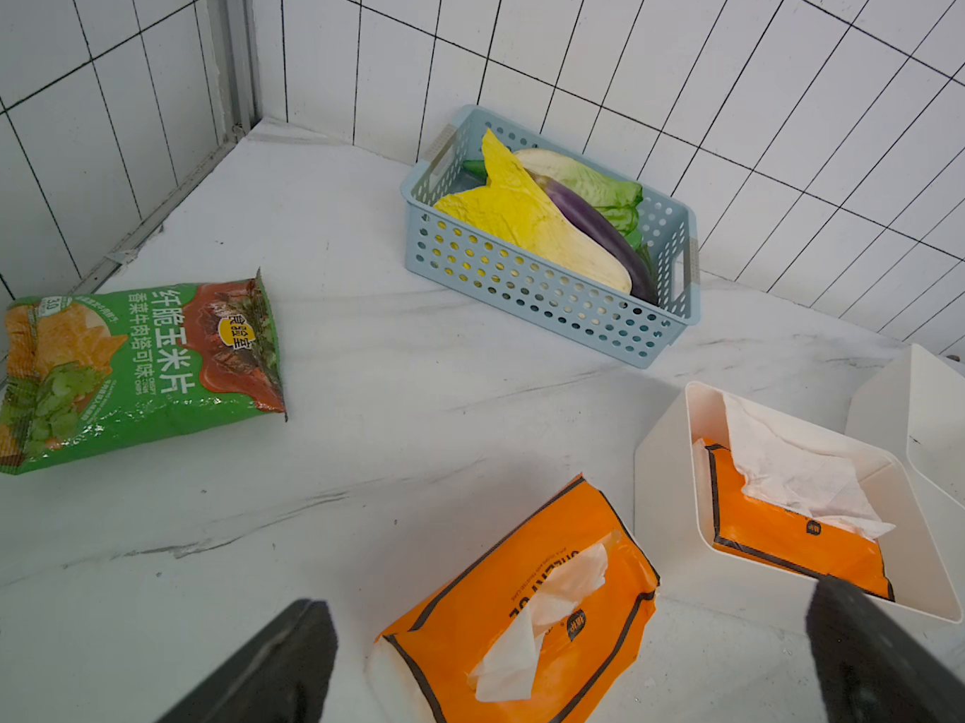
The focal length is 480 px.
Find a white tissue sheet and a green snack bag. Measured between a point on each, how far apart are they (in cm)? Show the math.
White tissue sheet: at (809, 482), depth ≈ 36.6 cm
Green snack bag: at (131, 368), depth ≈ 28.8 cm
Offset across the image ≈ 46.2 cm
Depth offset = 36.6 - 28.8 = 7.8 cm
Straight-line distance = √(offset across the image² + depth offset²) = √(46.2² + 7.8²) = 46.9 cm
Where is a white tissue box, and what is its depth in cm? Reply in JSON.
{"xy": [715, 580], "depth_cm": 32.2}
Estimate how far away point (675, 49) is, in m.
0.50
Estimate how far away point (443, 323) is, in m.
0.44
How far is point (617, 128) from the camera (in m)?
0.56
